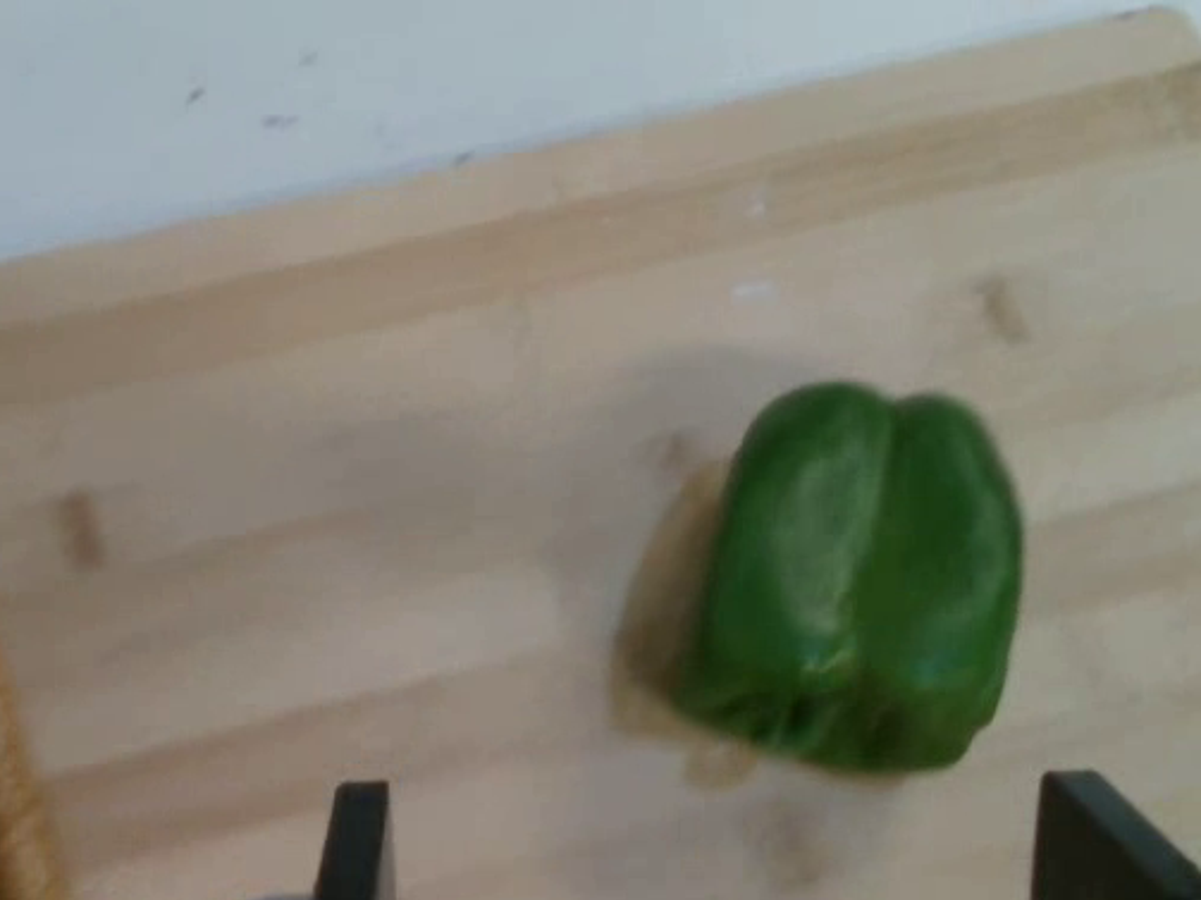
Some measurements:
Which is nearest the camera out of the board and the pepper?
The pepper.
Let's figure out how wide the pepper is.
Looks like 6.4 cm.
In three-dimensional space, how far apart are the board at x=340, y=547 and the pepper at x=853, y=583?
approx 12.9 cm
